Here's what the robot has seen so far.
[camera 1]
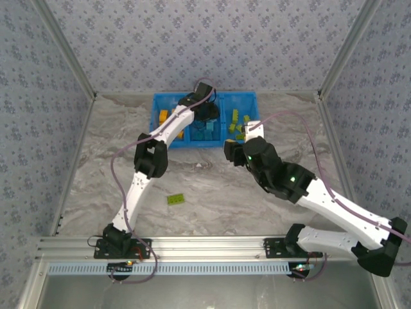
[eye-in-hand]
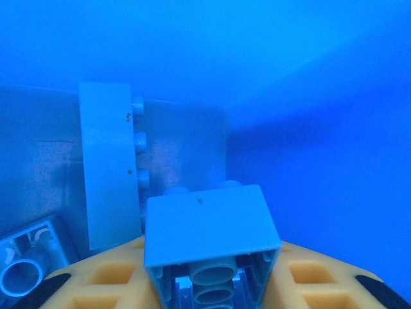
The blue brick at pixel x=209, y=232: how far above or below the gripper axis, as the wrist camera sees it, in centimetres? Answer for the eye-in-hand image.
3.0 up
